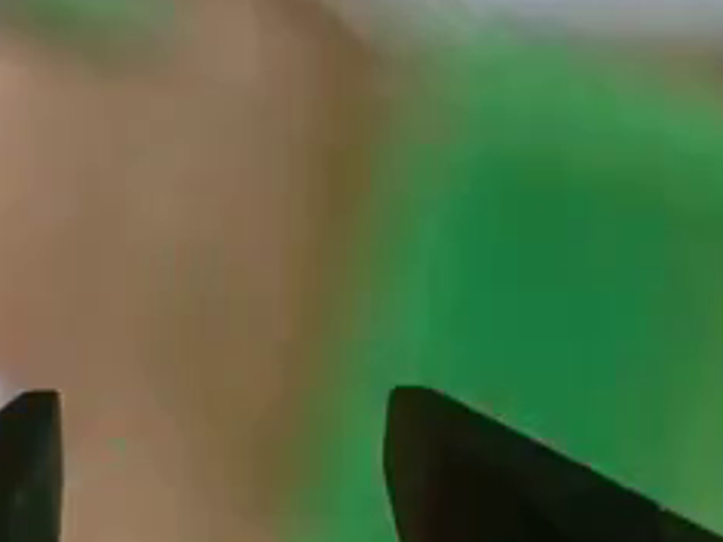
Between the surface at 249,81 and the surface at 623,372, the distance is 136mm.
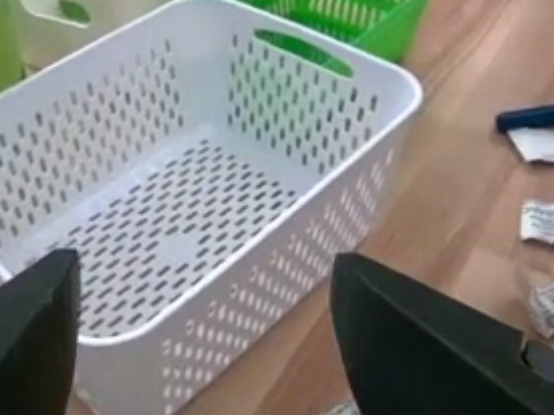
Between the surface at 83,158 and the surface at 125,226, the distance is 44mm.
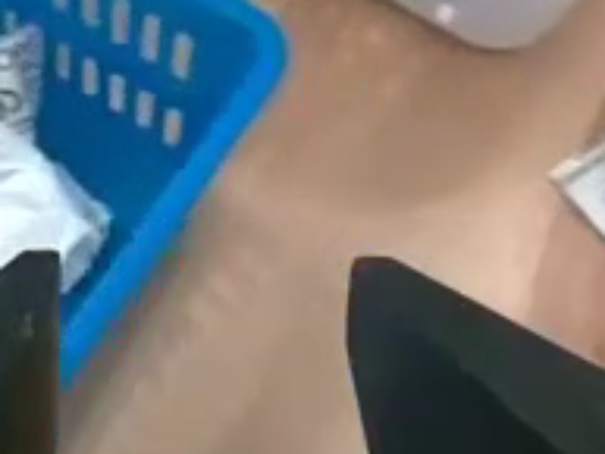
Between the surface at 468,73 and the surface at 180,239, the distance is 75mm.
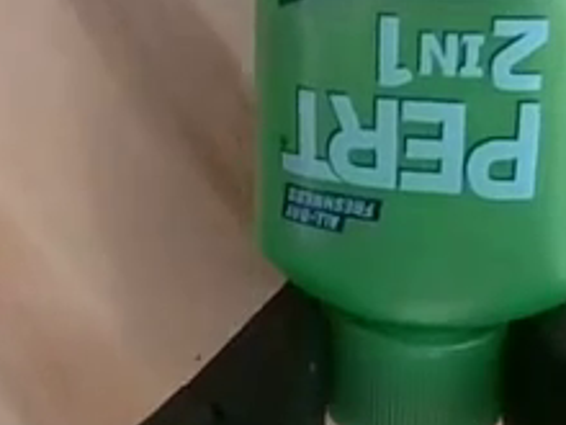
Between the surface at 147,73 and the surface at 333,104, the distance is 40mm.
